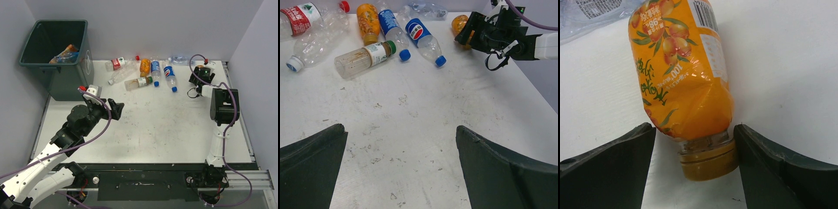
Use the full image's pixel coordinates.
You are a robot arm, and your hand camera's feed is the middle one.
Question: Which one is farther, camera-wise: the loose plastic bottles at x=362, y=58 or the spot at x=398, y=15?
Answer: The spot at x=398, y=15 sits farther back.

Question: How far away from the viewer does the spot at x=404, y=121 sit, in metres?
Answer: It's 0.458 m away.

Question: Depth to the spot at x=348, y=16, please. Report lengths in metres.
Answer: About 0.584 m from the camera.

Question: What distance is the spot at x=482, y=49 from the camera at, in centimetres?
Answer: About 58.6 cm.

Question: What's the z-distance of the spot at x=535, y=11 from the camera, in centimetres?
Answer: It's about 71.0 cm away.

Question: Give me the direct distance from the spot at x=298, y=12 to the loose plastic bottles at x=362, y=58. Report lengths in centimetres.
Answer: ~20.5 cm

